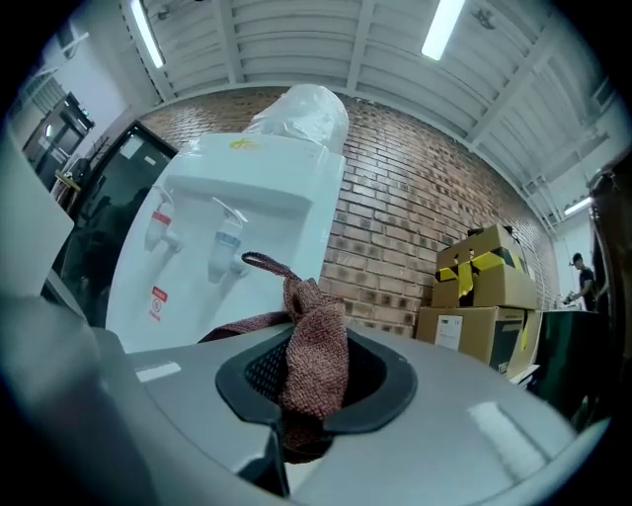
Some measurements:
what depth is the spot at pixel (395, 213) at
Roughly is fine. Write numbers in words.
twenty-six inches
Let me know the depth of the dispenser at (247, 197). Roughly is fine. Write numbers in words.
seven inches
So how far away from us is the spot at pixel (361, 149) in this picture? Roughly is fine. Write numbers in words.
thirty-one inches
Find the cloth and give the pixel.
(317, 346)
